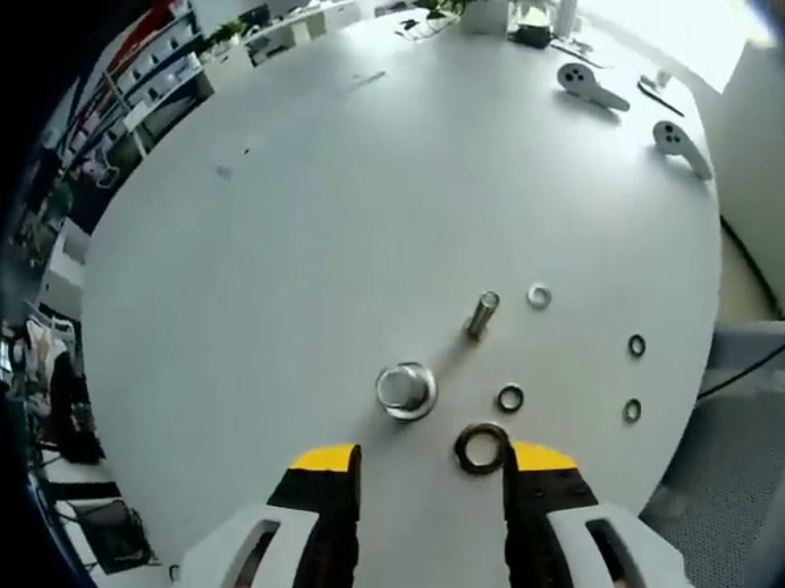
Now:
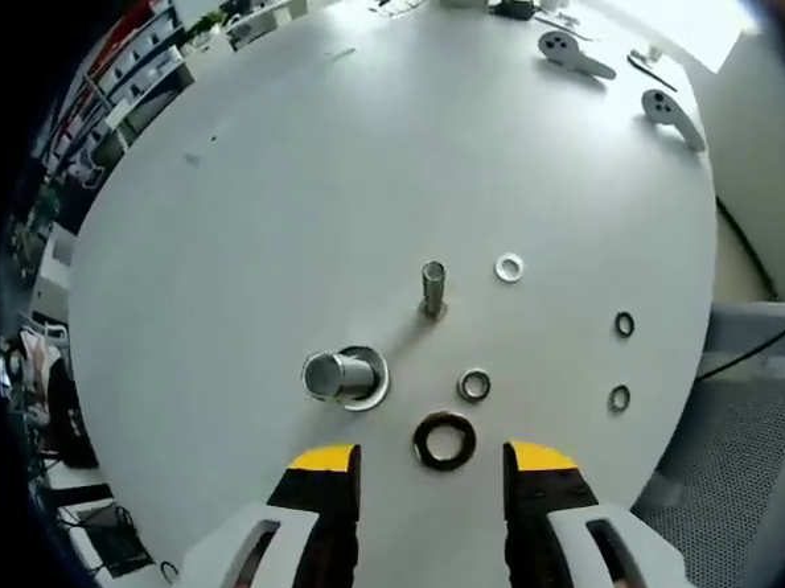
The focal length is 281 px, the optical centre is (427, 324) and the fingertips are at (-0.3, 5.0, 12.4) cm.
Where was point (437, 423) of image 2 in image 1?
[476, 432]
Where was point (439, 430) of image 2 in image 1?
[477, 437]
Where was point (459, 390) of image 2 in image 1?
[496, 402]
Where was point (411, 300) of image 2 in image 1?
[455, 322]
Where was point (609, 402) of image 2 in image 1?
[624, 413]
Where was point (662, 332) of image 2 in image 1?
[670, 352]
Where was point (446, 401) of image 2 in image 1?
[484, 412]
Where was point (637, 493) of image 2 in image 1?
[645, 499]
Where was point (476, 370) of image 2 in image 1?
[511, 385]
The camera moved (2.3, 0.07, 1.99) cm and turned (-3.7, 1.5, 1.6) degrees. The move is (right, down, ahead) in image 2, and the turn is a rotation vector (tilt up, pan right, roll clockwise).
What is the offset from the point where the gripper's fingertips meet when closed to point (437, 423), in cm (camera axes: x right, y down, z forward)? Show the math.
Match in image 1: (476, 432)
Lens distortion: too large to triangulate
Depth ~ 15.5 cm
Right of the camera ~ 0.6 cm
Down from the camera ~ 5.7 cm
From the fingertips = (right, down, depth) - fingertips = (0.6, 5.7, 15.5) - (-0.3, 5.0, 12.4) = (0.9, 0.7, 3.1) cm
Between the fingers? no
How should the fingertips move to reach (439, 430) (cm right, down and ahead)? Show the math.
Match in image 1: (477, 437)
Lens distortion: too large to triangulate
Depth ~ 15.7 cm
Right of the camera ~ 0.7 cm
Down from the camera ~ 6.2 cm
From the fingertips = (right, down, depth) - fingertips = (0.7, 6.2, 15.7) - (-0.3, 5.0, 12.4) = (1.0, 1.2, 3.3) cm
Between the fingers? no
